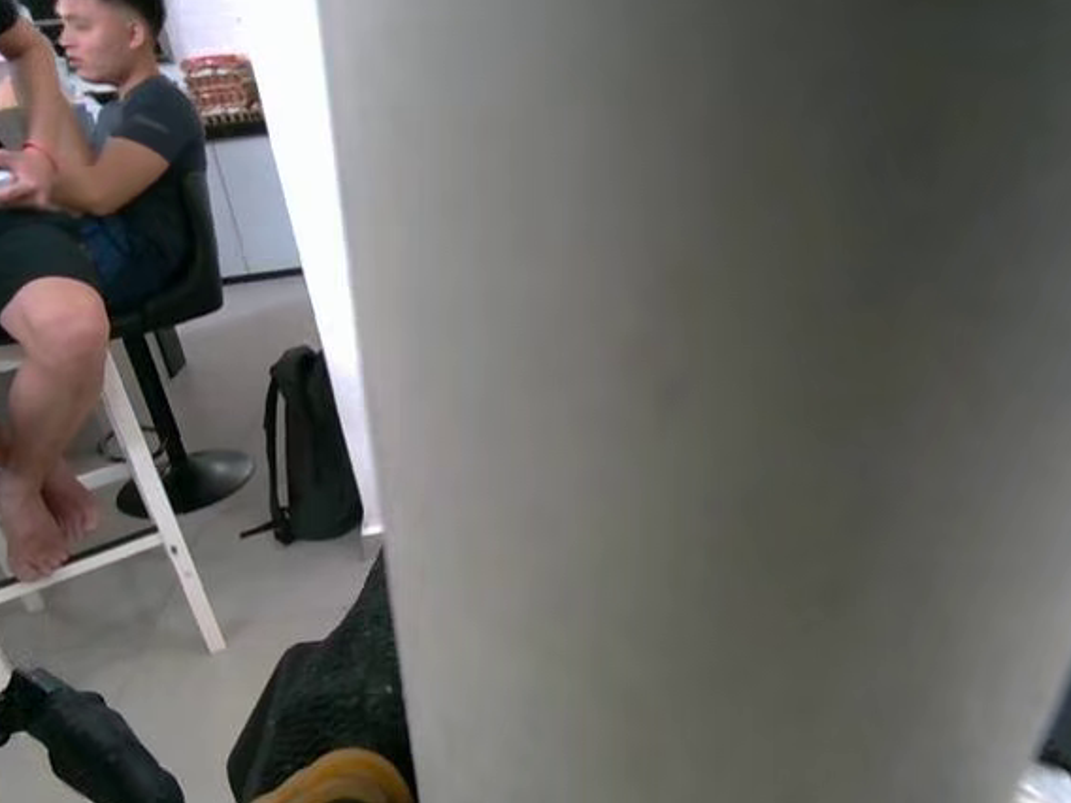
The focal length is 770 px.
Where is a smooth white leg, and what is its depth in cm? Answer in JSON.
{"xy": [115, 398], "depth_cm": 102.5}
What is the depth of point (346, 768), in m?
0.07
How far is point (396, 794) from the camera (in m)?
0.07
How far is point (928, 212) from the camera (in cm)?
4.0
